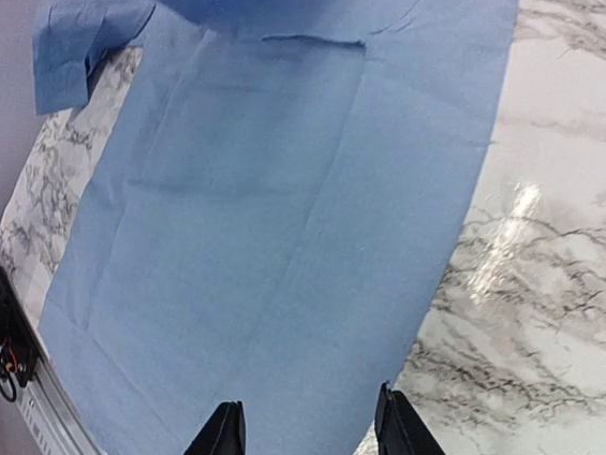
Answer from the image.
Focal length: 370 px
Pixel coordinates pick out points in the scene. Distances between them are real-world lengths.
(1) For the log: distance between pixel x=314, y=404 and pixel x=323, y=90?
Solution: Looks like 210 mm.
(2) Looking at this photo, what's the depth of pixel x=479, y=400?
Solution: Pixel x=479, y=400 sits about 172 mm away.
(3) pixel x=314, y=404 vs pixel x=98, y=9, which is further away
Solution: Pixel x=98, y=9 lies farther out.
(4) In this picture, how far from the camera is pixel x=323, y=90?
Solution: 253 mm, roughly.
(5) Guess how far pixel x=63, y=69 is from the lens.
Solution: 351 mm.
